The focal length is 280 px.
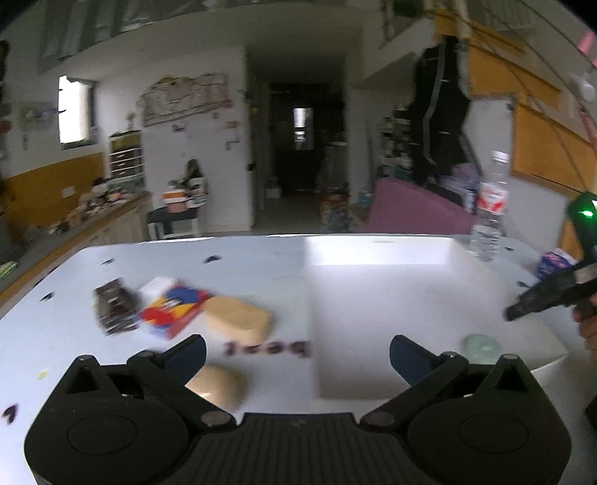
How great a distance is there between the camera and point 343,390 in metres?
0.241

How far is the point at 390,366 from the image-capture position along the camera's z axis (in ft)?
0.865

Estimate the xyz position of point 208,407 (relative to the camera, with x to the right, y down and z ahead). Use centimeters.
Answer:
(-2.4, 3.6, 6.5)

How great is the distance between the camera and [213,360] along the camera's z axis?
278mm

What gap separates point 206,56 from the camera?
2.024m

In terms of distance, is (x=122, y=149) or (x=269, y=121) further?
(x=269, y=121)

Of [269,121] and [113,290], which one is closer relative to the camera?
[113,290]

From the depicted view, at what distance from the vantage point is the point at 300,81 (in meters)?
3.578

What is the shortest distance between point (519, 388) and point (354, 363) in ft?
0.707

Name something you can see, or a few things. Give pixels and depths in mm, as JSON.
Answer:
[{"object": "dark packet", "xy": [113, 312], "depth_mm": 303}, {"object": "pale green disc", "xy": [481, 347], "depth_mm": 254}, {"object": "table", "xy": [66, 299], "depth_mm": 369}, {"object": "tan block", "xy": [238, 324], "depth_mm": 299}, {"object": "colourful box", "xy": [174, 313], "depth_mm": 320}]

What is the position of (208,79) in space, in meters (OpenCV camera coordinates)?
(-0.872, -1.877, 2.133)

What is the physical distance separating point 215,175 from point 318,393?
274.1 centimetres

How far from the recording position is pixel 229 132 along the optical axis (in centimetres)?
241.6

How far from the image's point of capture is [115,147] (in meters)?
2.207

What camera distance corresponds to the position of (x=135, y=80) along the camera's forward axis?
202.7 cm

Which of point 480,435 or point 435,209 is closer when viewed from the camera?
point 480,435

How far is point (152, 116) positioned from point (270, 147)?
208.8cm

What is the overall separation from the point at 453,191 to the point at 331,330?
88.8 centimetres
